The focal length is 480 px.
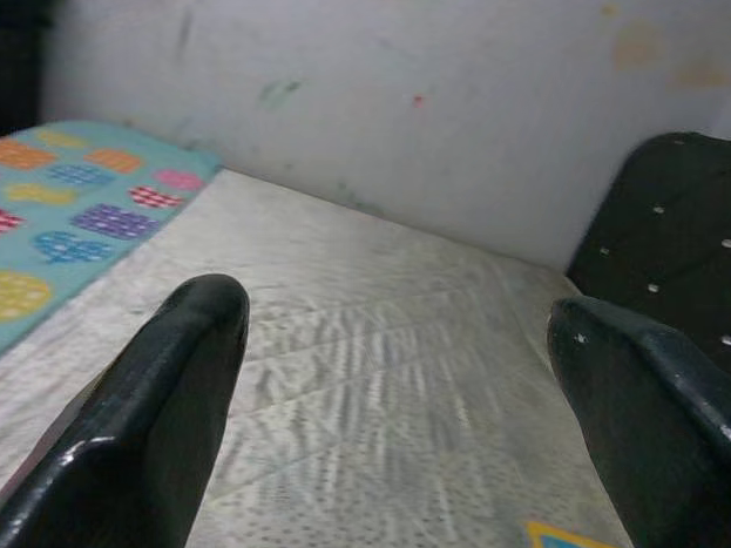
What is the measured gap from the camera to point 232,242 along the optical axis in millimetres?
1062

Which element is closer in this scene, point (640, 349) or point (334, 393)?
point (640, 349)

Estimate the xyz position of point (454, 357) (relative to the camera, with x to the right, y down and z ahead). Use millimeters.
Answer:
(171, 160, 917)

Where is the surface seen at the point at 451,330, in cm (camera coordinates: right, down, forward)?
(18.2, 12.0, 101.3)

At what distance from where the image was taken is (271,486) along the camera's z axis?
539 millimetres

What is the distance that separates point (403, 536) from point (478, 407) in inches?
12.18

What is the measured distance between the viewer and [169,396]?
2.54 inches

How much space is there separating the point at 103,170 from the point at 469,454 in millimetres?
1051

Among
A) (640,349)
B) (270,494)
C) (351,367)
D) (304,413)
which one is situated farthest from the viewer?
(351,367)

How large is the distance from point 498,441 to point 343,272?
0.514 m

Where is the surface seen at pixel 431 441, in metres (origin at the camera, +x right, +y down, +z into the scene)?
(0.095, 0.242, 0.686)

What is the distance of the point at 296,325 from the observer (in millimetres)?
841

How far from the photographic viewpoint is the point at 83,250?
845mm

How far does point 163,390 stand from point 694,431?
6.9 centimetres

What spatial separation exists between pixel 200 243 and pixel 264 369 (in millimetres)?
407

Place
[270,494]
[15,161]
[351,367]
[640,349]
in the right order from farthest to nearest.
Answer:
1. [15,161]
2. [351,367]
3. [270,494]
4. [640,349]

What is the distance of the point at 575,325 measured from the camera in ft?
0.289

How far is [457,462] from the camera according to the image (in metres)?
0.666

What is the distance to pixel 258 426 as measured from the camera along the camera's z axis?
0.611m

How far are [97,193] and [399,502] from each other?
0.912 m

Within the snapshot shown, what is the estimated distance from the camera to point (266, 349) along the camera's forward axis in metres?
0.758

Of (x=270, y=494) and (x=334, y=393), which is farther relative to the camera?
(x=334, y=393)

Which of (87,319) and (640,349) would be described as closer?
(640,349)
